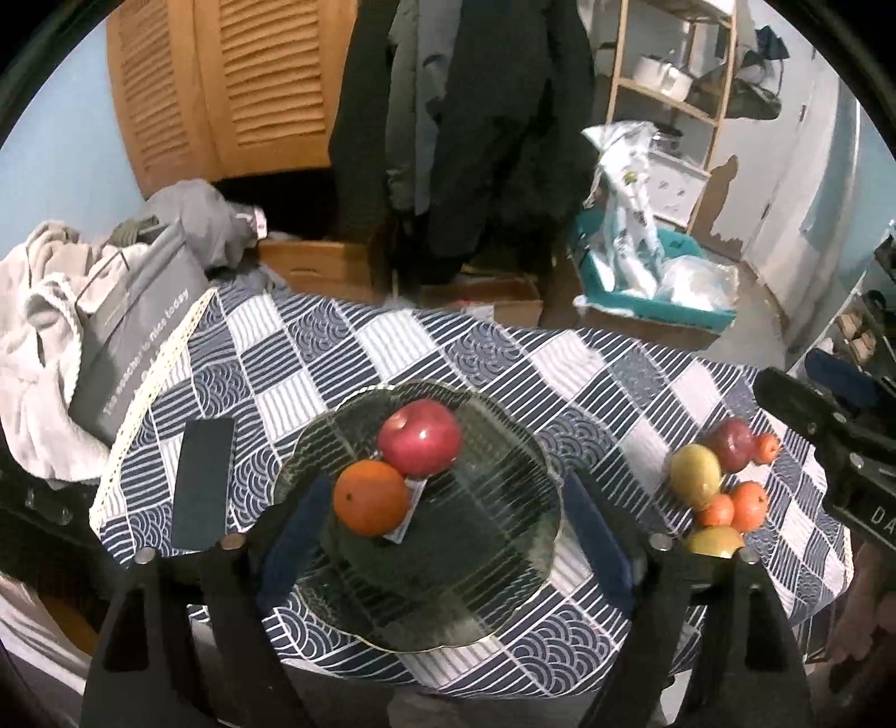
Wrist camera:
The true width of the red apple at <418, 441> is 2.8in.
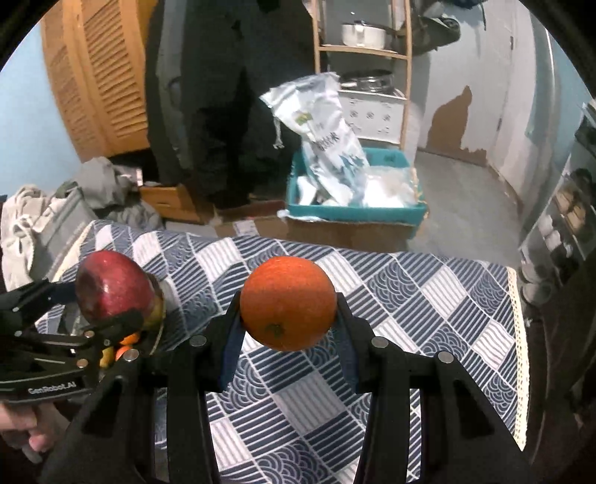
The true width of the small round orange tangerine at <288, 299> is 1.7in.
